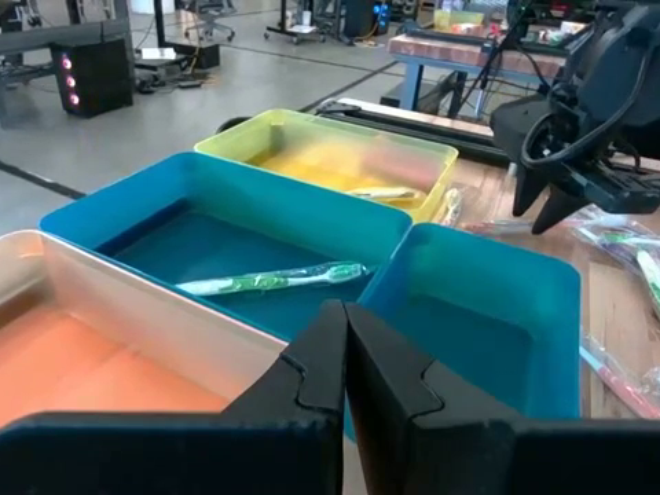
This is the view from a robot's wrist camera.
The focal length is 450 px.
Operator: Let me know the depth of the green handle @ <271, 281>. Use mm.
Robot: 385 millimetres
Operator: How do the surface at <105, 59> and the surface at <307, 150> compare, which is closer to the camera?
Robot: the surface at <307, 150>
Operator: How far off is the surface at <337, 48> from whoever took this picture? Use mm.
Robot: 5197 millimetres
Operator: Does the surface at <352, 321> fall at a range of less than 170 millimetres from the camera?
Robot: yep
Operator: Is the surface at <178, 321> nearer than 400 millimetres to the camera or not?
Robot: yep
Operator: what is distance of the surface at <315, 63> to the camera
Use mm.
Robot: 4852 millimetres
